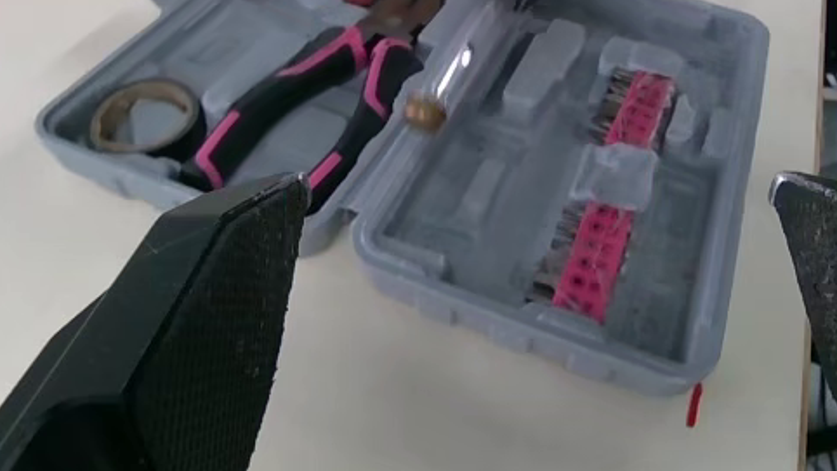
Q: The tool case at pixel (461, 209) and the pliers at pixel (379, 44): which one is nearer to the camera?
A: The tool case.
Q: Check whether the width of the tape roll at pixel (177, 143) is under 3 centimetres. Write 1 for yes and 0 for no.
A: 0
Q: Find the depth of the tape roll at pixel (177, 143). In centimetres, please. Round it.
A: 25 centimetres.
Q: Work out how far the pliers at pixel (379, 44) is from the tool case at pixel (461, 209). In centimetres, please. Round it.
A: 9 centimetres.
